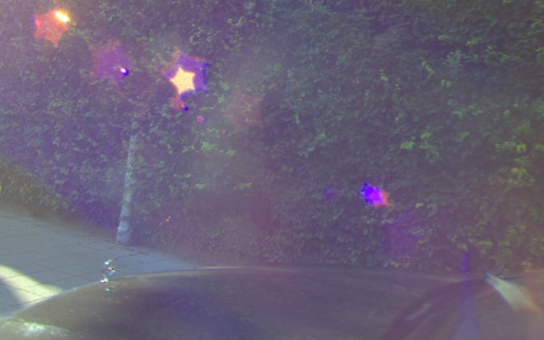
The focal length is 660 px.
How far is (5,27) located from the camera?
778 centimetres

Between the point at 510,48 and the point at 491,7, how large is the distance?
13.5 inches

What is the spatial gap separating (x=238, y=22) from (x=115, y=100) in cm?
155

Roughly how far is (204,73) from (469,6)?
2.57 meters

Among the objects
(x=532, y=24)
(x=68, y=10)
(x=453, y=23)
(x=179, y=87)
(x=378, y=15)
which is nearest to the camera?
(x=532, y=24)

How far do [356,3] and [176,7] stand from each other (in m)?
1.81

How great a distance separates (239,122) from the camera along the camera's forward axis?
6346mm

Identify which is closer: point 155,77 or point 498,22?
point 498,22

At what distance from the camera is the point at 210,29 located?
6.41m

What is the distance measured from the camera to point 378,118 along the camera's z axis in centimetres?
568

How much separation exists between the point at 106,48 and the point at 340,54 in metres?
2.70

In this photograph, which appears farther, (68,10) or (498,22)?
(68,10)

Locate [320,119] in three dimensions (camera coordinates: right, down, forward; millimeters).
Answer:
(443, -449, 6091)

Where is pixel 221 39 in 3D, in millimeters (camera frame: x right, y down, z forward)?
(-499, -1233, 6414)

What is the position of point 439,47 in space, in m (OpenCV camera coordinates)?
(1.37, -0.97, 5.47)

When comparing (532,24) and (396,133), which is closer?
(532,24)

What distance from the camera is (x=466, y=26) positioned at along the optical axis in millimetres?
5239

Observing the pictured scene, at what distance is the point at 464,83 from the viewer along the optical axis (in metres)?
5.21

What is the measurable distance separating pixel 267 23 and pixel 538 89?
2495mm

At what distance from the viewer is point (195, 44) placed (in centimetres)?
647

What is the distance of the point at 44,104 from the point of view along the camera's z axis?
7.64 m

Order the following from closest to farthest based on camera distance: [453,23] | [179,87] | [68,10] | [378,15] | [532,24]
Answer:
[532,24], [453,23], [378,15], [179,87], [68,10]

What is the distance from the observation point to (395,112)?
552 centimetres
